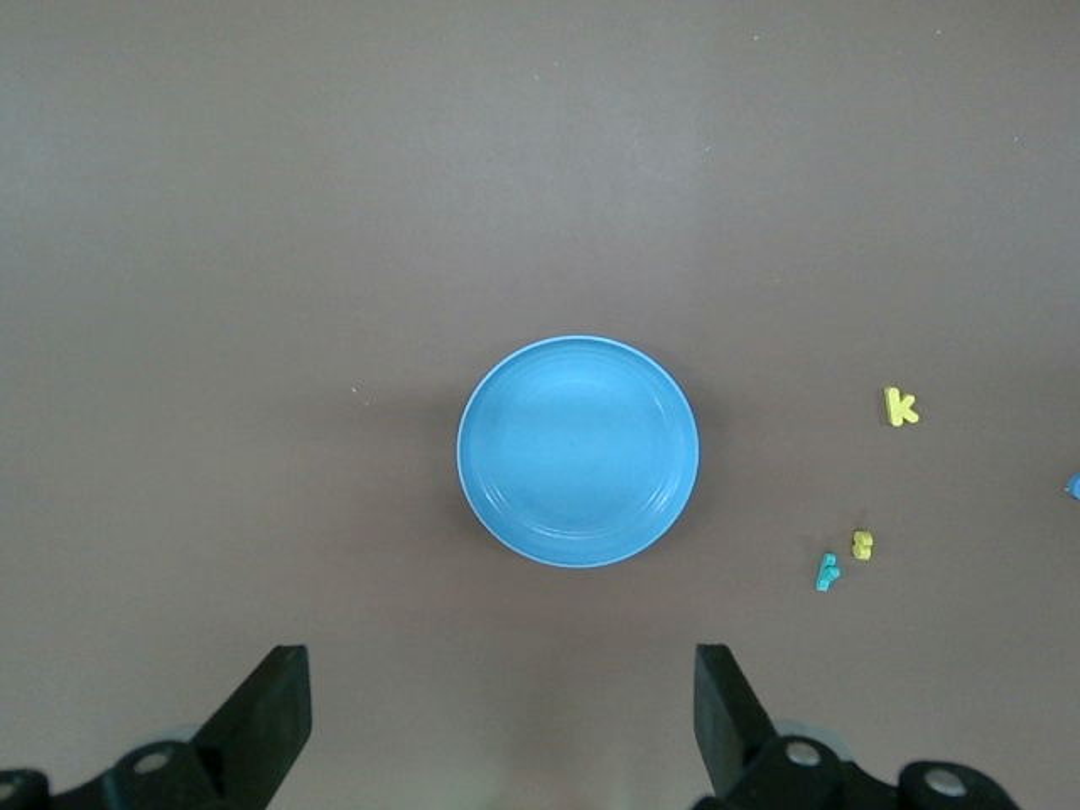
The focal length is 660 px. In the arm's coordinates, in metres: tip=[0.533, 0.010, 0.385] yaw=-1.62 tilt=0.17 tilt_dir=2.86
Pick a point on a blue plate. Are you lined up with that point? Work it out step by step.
Blue plate: at (579, 431)
Going straight down, the gripper lands at: (550, 370)
Offset right in the picture ≈ 0.024 m
Offset up in the picture ≈ -0.051 m
Picture right, in the arm's axes = (cos(yaw), sin(yaw)) = (cos(-1.62), sin(-1.62)) = (-0.049, -0.999)
Picture up, in the arm's axes = (-sin(yaw), cos(yaw)) = (0.999, -0.049)
Move = offset right × picture right + offset up × picture up = 0.024 × (-0.049, -0.999) + (-0.051) × (0.999, -0.049) = (-0.052, -0.021) m
Goal = tip + move = (0.533, 0.010) + (-0.052, -0.021) = (0.481, -0.011) m
Distance to move = √((-0.052)² + (-0.021)²) = 0.056 m
Lined up (within 0.02 m)? 0.056 ≥ 0.02, so no
